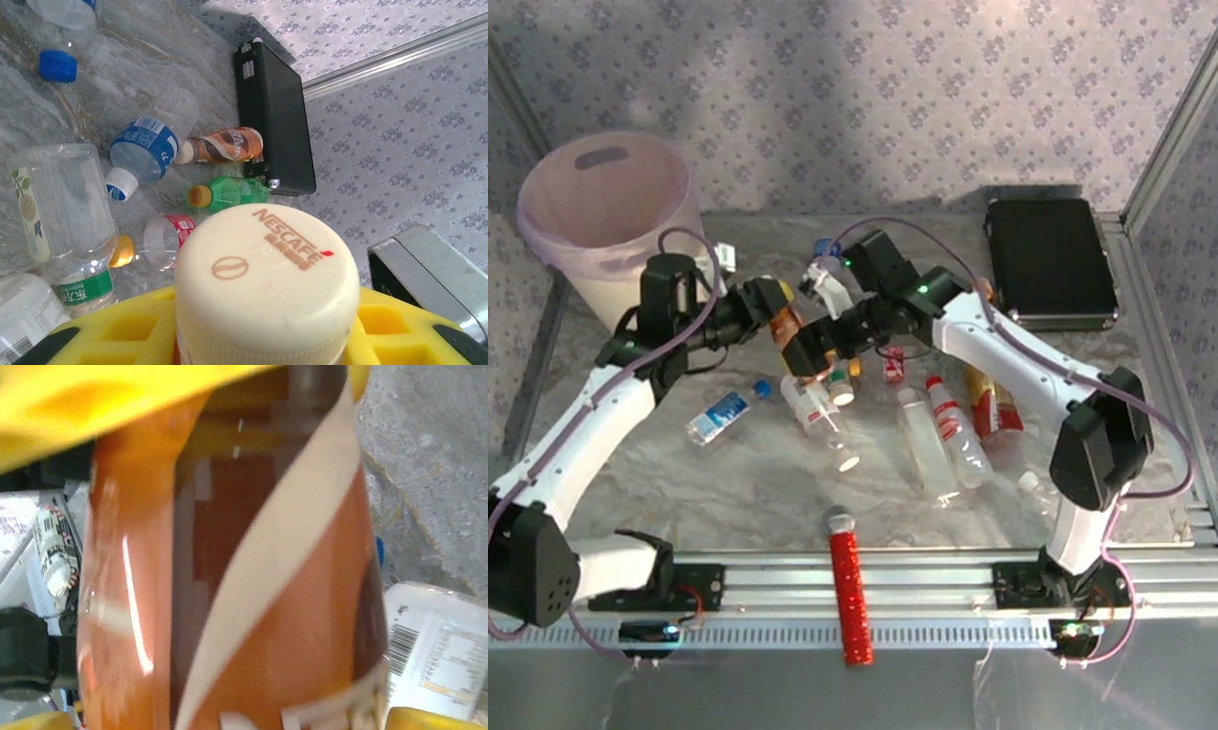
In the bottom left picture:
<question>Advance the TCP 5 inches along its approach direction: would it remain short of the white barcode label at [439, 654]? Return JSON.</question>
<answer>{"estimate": false}</answer>
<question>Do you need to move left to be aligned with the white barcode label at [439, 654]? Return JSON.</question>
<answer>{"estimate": false}</answer>
